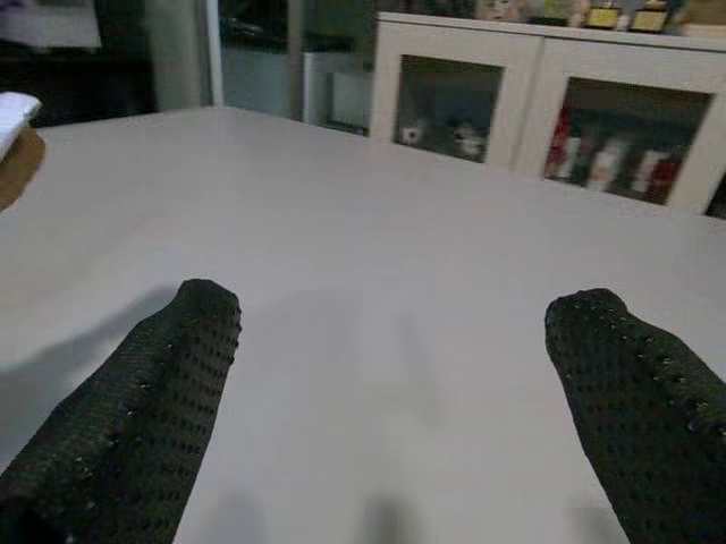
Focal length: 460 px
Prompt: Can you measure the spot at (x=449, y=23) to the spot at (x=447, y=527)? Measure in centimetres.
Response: 99.2

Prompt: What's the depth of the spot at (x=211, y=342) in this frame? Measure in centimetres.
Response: 8.5

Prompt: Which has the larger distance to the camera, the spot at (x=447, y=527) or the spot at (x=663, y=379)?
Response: spot at (x=447, y=527)

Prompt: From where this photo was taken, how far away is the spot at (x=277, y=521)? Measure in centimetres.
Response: 17.6

